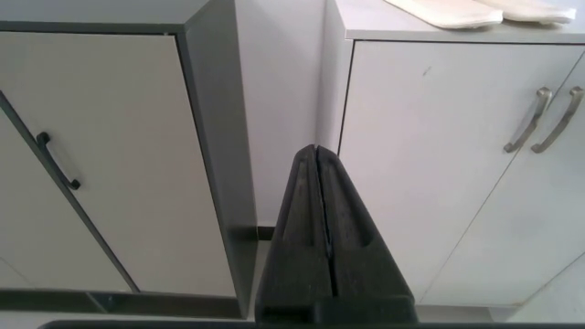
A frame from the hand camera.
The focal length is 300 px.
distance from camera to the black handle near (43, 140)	14.2 inches
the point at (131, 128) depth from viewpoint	13.9 inches
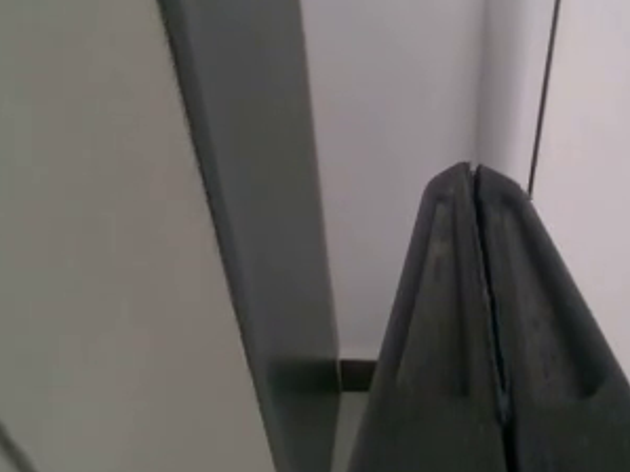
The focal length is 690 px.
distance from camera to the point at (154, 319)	18.1 inches
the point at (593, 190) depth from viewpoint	13.0 inches
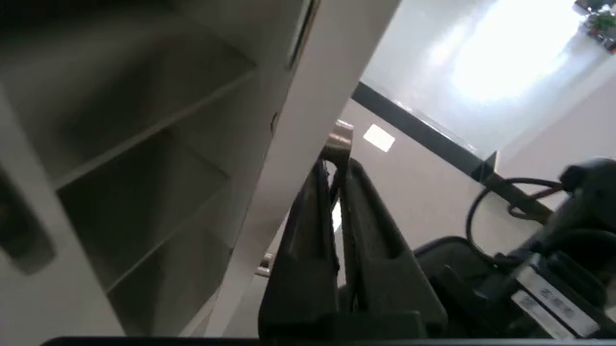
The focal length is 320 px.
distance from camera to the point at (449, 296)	10.0 inches
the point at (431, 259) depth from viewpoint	12.8 inches
